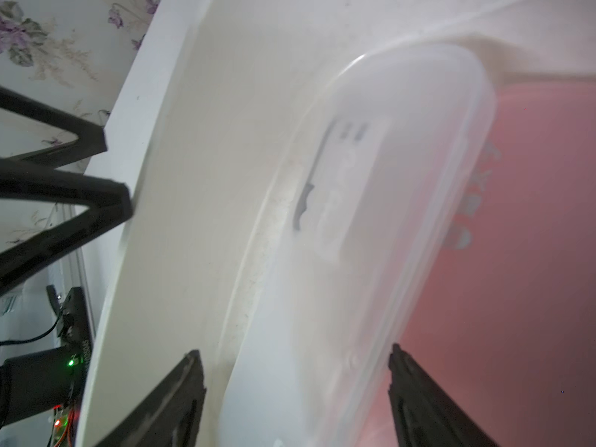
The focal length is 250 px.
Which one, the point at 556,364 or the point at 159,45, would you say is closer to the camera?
the point at 556,364

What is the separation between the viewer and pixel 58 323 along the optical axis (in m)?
0.309

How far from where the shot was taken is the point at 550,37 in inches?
3.48

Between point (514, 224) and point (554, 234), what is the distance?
0.035ft

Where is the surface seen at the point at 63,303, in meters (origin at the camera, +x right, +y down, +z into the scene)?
(-0.315, 0.100, 0.325)

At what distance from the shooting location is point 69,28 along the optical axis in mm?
348

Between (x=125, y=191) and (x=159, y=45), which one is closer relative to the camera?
(x=125, y=191)

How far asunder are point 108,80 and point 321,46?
45.6cm

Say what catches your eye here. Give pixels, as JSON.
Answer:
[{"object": "clear frosted pencil case", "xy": [377, 232]}]

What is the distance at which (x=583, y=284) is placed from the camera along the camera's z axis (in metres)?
0.085

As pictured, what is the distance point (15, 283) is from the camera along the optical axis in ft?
0.288

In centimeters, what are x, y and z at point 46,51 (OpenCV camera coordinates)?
(-36.7, -23.4, 35.1)

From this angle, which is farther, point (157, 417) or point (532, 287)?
point (532, 287)

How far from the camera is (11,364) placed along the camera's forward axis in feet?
0.842

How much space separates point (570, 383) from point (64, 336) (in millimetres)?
445

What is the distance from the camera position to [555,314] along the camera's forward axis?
88mm

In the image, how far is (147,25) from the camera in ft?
1.289

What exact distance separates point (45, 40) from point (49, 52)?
0.014 metres
